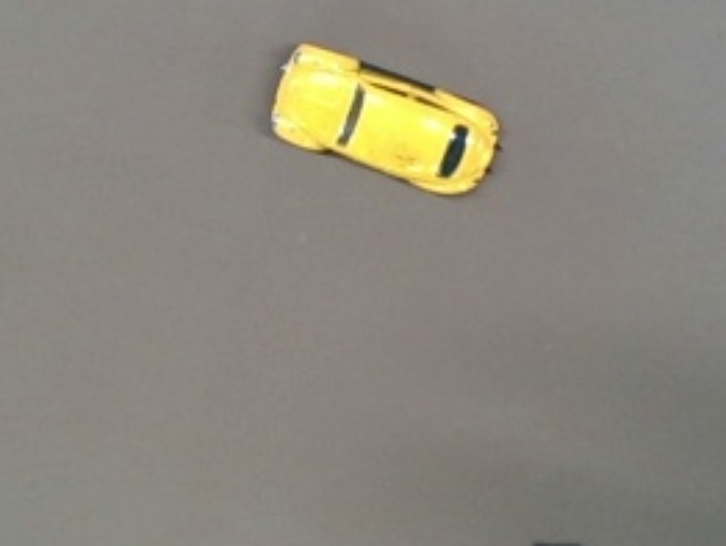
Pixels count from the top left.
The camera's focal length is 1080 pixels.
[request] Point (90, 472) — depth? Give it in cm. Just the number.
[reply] 57.6
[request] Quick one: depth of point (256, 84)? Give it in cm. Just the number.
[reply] 51.9
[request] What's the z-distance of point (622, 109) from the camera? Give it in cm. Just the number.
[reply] 51.7
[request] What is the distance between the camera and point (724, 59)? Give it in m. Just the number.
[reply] 0.508
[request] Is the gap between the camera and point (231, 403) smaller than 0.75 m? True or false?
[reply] true
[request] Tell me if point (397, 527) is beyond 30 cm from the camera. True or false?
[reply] true
